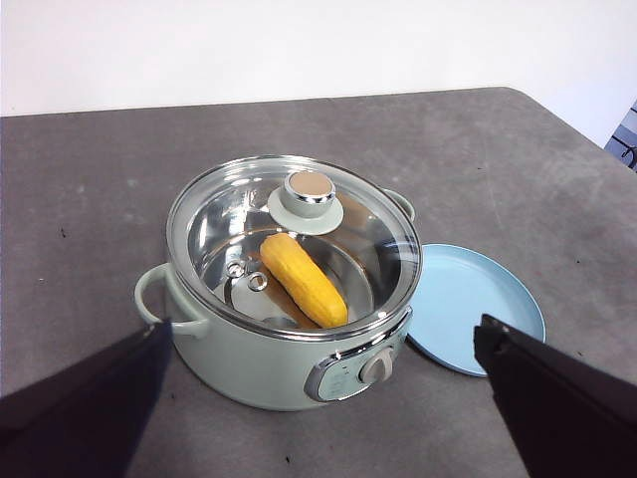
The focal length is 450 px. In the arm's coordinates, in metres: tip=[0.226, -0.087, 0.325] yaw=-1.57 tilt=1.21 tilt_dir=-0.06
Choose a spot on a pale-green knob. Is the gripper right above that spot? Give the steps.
Pale-green knob: pixel (310, 190)
Where the gripper would land: below the picture
Offset right in the picture: about 0.006 m
Offset up in the picture: about 0.234 m
Picture right, in the arm's axes = (cos(yaw), sin(yaw)) = (cos(-1.57), sin(-1.57)) = (0.001, -1.000)
Picture up, in the arm's axes = (-sin(yaw), cos(yaw)) = (1.000, 0.001)
Move = offset right * picture right + offset up * picture up = 0.006 * (0.001, -1.000) + 0.234 * (1.000, 0.001) = (0.234, -0.006) m
New position = tip + move = (0.226, -0.087) + (0.234, -0.006) = (0.460, -0.093) m
Length of the move = sqrt(0.234^2 + (-0.006)^2) = 0.234 m
Lined up (within 0.02 m)? 0.234 >= 0.02, so no
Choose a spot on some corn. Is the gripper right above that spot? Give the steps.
Corn: pixel (302, 279)
Where the gripper would land: below the picture
Offset right in the picture: about 0.014 m
Offset up in the picture: about 0.238 m
Picture right, in the arm's axes = (cos(yaw), sin(yaw)) = (cos(-1.57), sin(-1.57)) = (0.001, -1.000)
Picture up, in the arm's axes = (-sin(yaw), cos(yaw)) = (1.000, 0.001)
Move = offset right * picture right + offset up * picture up = 0.014 * (0.001, -1.000) + 0.238 * (1.000, 0.001) = (0.238, -0.014) m
New position = tip + move = (0.226, -0.087) + (0.238, -0.014) = (0.464, -0.101) m
Length of the move = sqrt(0.238^2 + (-0.014)^2) = 0.238 m
Lined up (within 0.02 m)? 0.238 >= 0.02, so no
